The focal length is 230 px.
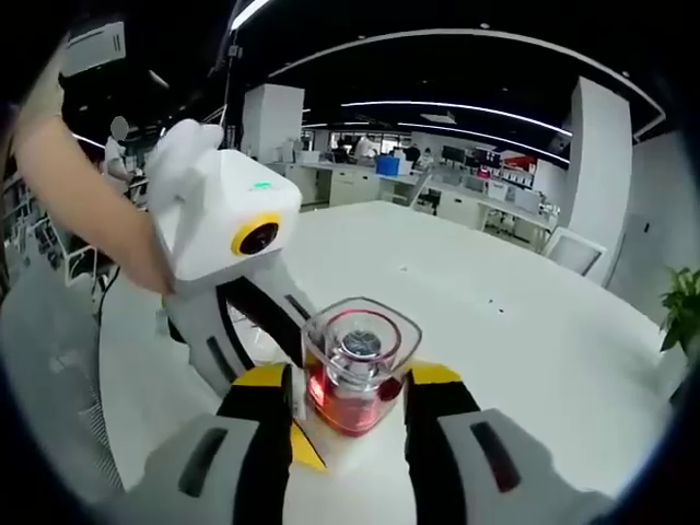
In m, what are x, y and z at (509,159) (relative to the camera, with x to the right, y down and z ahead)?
(3.878, -2.481, 4.101)

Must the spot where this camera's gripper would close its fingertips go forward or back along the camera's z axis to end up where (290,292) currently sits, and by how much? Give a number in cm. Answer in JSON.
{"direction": "forward", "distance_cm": 2.9}

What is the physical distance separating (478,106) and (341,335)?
516.0 centimetres

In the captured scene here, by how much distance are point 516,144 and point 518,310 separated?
597.5 cm

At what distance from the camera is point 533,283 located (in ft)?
1.571

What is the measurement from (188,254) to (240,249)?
0.026 metres

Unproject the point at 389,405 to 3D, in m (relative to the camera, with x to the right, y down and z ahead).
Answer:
(0.019, 0.065, 0.089)

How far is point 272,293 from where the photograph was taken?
0.145 meters

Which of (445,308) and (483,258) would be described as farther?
(483,258)

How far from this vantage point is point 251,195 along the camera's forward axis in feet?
0.295

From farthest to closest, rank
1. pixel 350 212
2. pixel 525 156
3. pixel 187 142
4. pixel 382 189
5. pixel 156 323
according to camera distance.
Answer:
1. pixel 525 156
2. pixel 382 189
3. pixel 350 212
4. pixel 156 323
5. pixel 187 142

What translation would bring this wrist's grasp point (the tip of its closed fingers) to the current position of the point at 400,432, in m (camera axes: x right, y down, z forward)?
(0.042, 0.113, 0.050)

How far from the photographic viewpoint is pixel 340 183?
2.963 meters

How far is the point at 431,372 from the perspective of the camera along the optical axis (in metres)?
0.090

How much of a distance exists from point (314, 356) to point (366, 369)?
0.021 metres

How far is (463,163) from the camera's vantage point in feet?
13.905

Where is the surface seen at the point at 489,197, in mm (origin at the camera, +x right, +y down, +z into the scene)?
(1711, -785, 2314)

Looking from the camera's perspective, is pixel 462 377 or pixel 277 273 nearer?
pixel 277 273

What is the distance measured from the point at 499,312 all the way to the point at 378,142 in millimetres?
5884

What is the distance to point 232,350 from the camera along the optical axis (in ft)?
0.360

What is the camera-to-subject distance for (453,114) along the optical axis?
4.241m

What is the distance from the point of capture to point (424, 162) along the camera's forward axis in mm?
4626

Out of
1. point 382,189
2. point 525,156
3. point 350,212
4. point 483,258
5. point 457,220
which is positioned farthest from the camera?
point 525,156

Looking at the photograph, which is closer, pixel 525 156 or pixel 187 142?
pixel 187 142

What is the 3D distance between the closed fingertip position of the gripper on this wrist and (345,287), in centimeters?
28.9

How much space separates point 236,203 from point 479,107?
515.1cm

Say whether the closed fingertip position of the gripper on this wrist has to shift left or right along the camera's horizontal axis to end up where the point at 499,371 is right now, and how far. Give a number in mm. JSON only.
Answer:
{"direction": "right", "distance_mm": 198}
